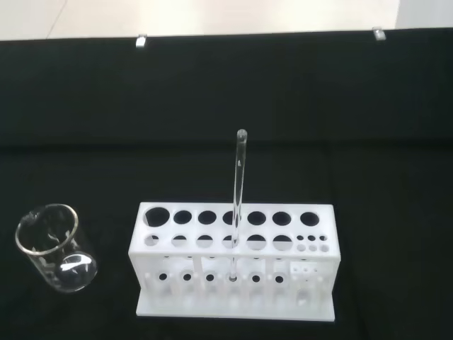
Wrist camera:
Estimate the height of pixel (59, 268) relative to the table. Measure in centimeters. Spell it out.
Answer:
Five centimetres.
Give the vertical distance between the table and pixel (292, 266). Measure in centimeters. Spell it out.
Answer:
Two centimetres.
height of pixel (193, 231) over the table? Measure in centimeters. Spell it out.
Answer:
Nine centimetres.
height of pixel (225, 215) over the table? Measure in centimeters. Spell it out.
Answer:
Eight centimetres.
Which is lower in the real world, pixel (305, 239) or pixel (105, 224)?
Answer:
Pixel (105, 224).
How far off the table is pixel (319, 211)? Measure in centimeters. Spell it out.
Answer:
Nine centimetres.
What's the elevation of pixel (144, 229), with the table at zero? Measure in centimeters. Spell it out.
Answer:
Nine centimetres.
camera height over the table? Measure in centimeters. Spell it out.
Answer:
Forty-nine centimetres.
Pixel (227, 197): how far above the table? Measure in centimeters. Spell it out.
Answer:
Zero centimetres.
